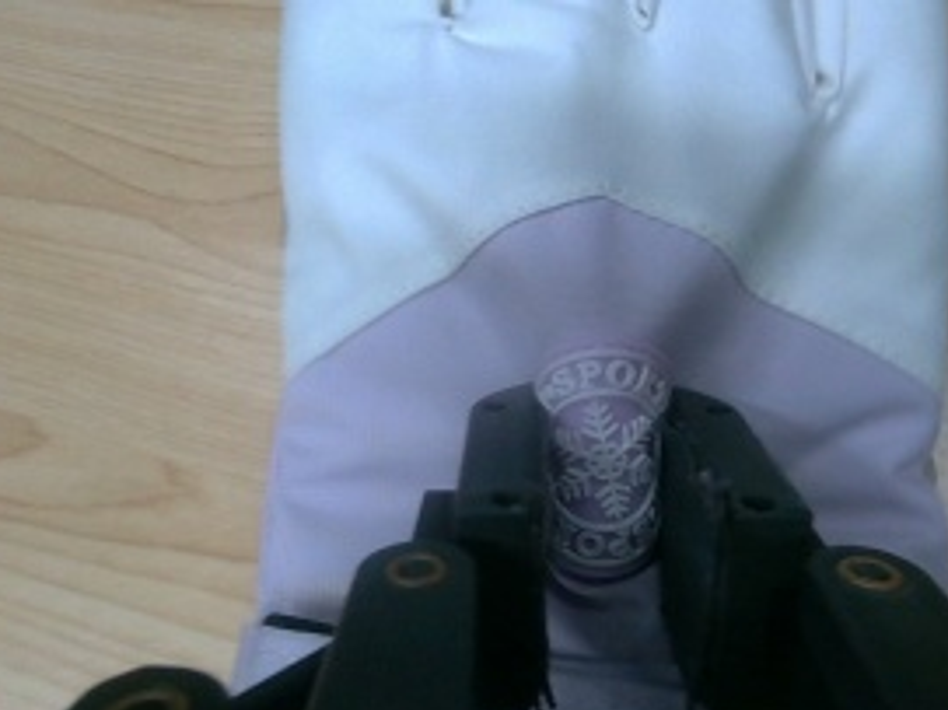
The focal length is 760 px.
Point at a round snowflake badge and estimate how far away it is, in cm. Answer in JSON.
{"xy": [606, 477], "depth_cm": 8.6}
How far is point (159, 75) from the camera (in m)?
0.180
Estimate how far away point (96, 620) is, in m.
0.137
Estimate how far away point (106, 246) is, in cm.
16.5
